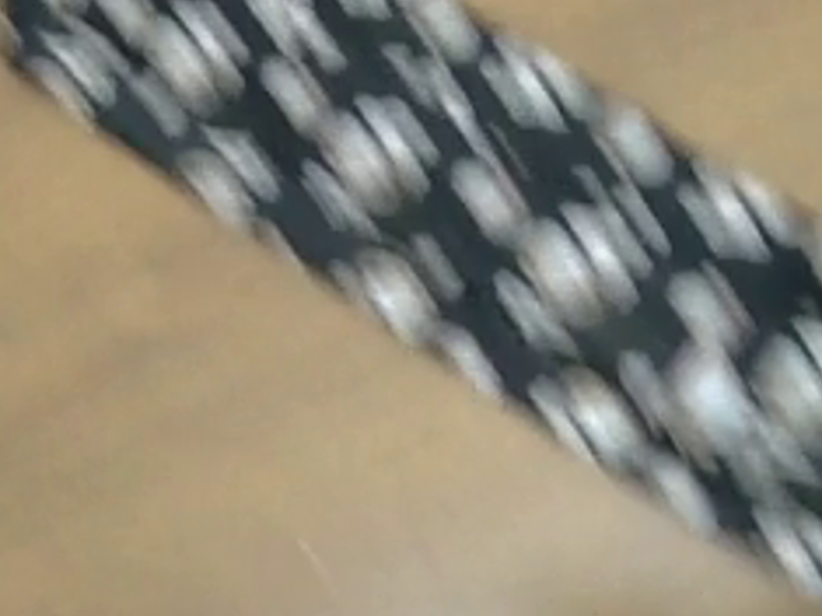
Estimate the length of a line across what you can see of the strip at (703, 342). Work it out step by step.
True size: about 6.7 cm
Opposite edges: (623, 475), (788, 203)
Apparent size = sqrt((788 - 623)^2 + (475 - 203)^2) = 318 px
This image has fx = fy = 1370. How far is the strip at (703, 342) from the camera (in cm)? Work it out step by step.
Depth = focal length * true size / apparent size = 1370 * 6.7 / 318 = 28.9 cm
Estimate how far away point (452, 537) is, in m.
0.314
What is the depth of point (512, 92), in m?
0.311
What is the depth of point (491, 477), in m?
0.311
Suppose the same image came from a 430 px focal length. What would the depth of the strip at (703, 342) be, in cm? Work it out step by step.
Depth = focal length * true size / apparent size = 430 * 6.7 / 318 = 9.1 cm
